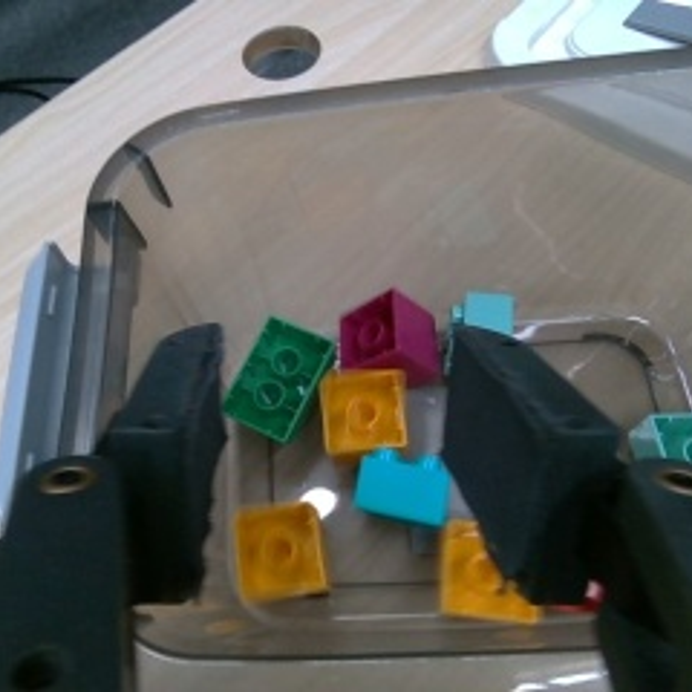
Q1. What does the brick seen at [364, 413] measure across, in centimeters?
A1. 3.4 cm

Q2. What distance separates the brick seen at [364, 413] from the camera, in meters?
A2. 0.254 m

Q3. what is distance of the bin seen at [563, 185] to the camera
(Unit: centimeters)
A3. 22.1 cm

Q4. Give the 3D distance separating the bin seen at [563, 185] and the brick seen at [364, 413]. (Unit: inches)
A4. 4.4 in

